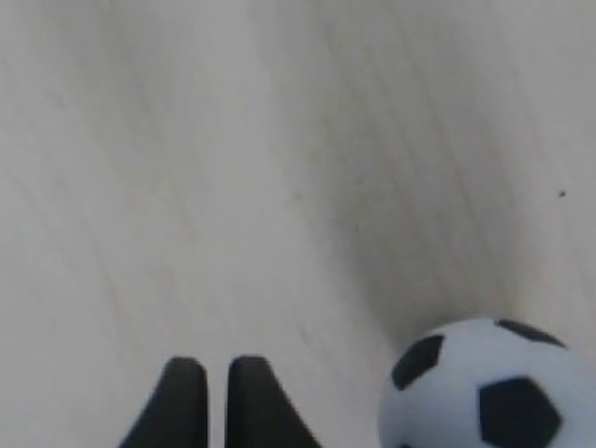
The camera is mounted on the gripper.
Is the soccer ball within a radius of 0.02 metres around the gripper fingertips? no
